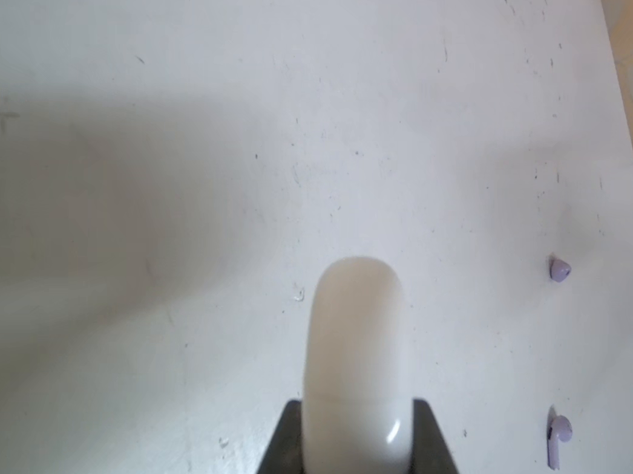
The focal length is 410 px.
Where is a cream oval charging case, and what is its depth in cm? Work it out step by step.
Pixel: (356, 384)
Edge pixels: (303, 392), (411, 392)
Size in pixels = 411 - 303 = 108 px
Real size: about 1.9 cm
Depth = focal length * real size / size in pixels = 410 * 1.9 / 108 = 7.2 cm
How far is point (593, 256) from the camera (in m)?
0.397
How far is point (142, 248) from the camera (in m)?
0.128
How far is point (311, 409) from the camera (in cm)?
6.8
